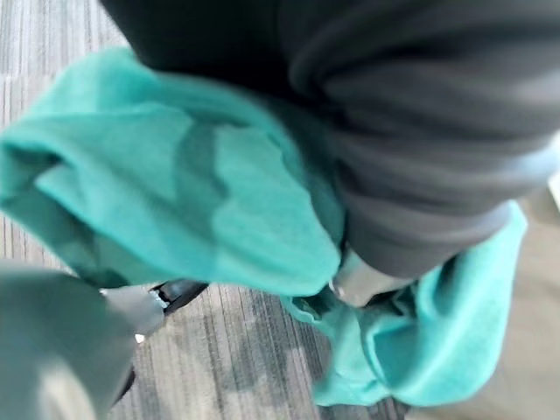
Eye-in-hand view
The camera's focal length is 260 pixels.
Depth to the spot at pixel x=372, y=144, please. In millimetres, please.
Around 64 millimetres

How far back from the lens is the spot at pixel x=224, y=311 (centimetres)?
Around 55.1 centimetres

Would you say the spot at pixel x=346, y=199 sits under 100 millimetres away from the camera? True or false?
True

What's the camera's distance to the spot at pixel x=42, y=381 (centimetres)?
Around 12.9 centimetres

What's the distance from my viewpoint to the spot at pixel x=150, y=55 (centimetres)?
Around 7.1 centimetres

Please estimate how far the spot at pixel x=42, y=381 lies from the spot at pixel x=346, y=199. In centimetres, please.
Around 17.2 centimetres

